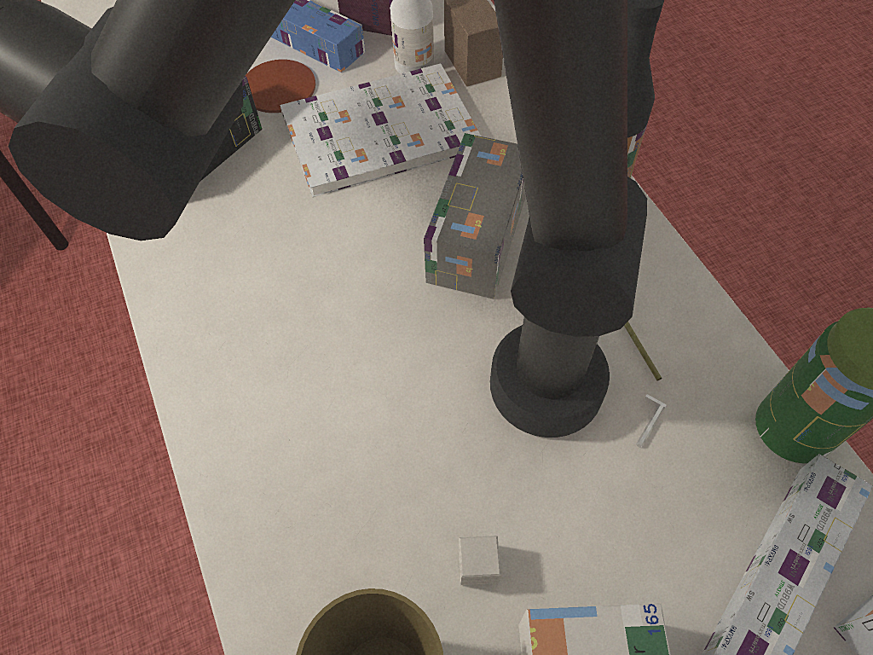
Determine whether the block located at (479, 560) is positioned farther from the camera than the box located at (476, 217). no
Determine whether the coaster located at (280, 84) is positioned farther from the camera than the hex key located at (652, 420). yes
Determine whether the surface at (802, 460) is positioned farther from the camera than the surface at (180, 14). yes
